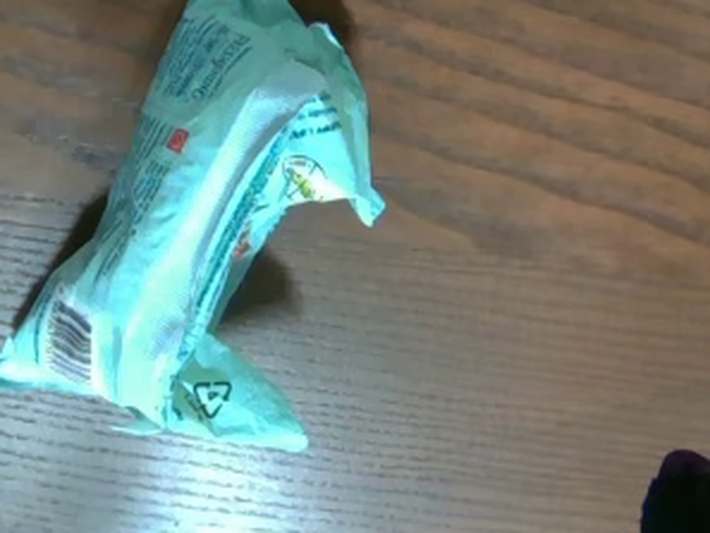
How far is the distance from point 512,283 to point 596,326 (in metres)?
0.03

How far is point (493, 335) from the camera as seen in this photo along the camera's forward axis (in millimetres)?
240

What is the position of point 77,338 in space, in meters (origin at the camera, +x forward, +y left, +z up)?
(0.177, 0.065, -0.017)

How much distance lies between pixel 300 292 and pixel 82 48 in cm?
9.0

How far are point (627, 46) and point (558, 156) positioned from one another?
36 mm

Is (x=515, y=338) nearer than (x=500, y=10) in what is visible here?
No

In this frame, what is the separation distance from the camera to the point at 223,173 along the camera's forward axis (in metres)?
0.17

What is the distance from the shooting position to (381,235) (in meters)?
0.23

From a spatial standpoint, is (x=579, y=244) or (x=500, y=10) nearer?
(x=500, y=10)

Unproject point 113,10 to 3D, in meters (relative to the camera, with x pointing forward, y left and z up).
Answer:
(0.192, 0.063, 0.066)

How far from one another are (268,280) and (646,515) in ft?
0.45

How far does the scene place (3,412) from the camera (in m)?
0.22

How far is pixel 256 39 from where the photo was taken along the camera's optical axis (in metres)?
0.17

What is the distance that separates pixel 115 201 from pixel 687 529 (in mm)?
137

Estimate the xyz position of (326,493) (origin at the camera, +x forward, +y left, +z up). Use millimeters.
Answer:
(245, 10, -70)

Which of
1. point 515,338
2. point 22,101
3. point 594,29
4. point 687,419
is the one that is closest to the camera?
point 22,101

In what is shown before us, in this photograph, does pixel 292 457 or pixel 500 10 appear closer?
pixel 500 10

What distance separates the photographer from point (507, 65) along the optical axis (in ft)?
0.71

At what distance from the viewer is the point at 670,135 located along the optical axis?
233 mm

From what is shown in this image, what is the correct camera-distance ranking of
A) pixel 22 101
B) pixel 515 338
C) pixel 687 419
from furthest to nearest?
1. pixel 687 419
2. pixel 515 338
3. pixel 22 101

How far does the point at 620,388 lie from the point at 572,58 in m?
0.10

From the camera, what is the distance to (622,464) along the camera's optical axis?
0.26m

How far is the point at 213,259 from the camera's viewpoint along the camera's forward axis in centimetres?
16.9
